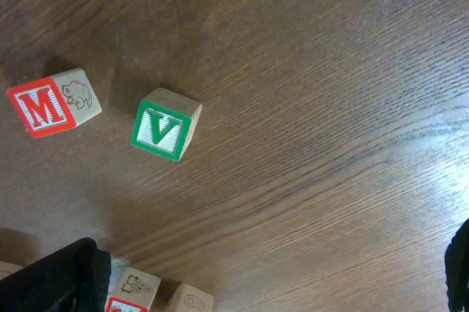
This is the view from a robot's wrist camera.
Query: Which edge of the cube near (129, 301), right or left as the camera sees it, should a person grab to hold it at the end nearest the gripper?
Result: right
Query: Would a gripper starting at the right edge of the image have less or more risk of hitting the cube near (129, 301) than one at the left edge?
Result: less
